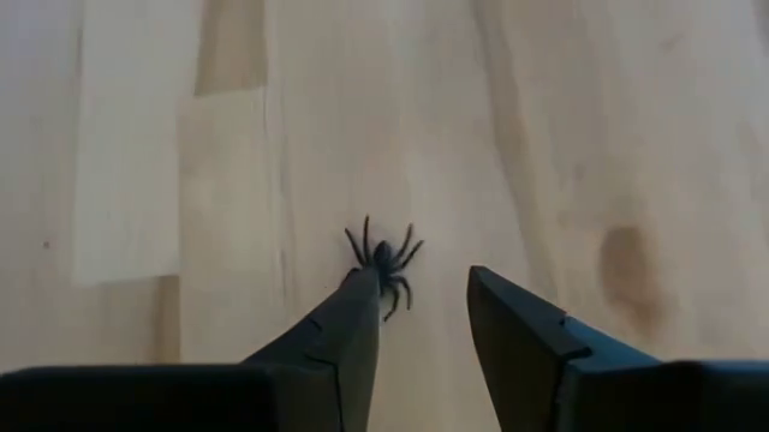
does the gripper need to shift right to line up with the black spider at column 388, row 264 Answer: Nope
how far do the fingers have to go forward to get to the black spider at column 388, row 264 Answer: 2.9 centimetres
